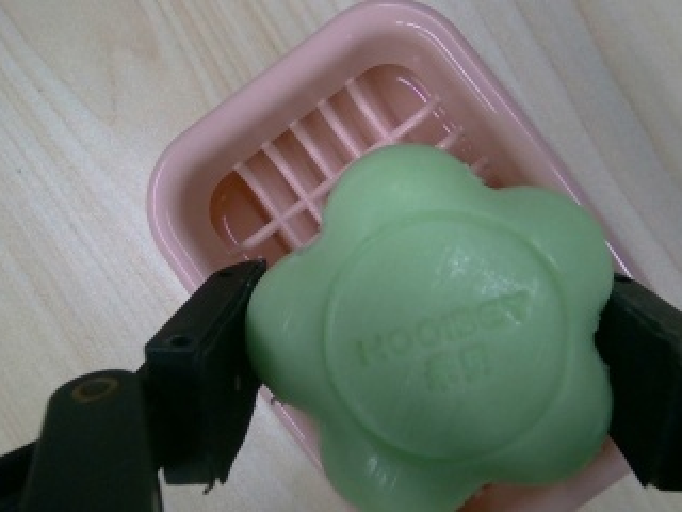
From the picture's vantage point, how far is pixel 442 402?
6.5 centimetres

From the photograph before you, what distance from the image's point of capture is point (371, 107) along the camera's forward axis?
11.3 cm

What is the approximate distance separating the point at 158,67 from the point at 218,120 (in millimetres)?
52

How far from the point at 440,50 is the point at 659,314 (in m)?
0.07

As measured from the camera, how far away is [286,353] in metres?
0.07

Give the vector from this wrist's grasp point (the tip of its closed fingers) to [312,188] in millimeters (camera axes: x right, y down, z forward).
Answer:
(-23, -24, 8)

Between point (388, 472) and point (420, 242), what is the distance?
3.4cm

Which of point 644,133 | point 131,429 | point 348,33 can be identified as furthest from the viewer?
point 644,133

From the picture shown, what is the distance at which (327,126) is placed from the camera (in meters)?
0.12

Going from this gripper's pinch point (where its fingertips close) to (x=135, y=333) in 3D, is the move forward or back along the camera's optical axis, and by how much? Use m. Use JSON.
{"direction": "forward", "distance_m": 0.032}

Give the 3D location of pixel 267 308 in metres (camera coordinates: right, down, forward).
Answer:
(-0.011, 0.008, 0.074)

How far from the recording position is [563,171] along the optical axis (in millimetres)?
99

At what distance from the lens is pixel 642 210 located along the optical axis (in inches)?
4.99

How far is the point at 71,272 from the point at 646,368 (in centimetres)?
15.0

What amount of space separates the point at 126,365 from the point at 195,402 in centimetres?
9.0

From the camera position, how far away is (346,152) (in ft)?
0.38

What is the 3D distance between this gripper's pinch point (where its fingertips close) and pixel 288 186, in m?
0.04

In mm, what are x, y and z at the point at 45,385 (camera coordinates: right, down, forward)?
(-90, 39, 146)

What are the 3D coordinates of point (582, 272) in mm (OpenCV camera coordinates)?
(37, 2, 69)

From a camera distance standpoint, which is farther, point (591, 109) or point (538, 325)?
point (591, 109)

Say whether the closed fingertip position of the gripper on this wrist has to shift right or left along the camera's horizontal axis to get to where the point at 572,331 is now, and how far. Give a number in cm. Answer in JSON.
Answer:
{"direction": "right", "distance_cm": 1.8}

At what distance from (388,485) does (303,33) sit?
12.2 cm

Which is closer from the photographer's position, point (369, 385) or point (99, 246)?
point (369, 385)

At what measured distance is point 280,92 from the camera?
0.344 feet

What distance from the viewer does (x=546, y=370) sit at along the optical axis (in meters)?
0.07

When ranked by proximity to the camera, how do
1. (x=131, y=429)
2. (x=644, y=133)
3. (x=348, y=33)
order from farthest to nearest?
(x=644, y=133) → (x=348, y=33) → (x=131, y=429)
